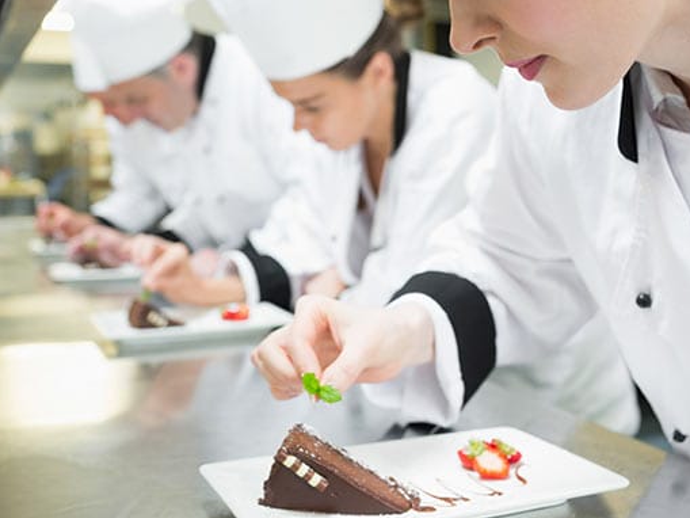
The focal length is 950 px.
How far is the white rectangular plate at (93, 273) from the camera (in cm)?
238.9
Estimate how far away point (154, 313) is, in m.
1.605
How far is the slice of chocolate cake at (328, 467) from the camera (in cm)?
76.1
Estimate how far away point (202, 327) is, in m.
1.587
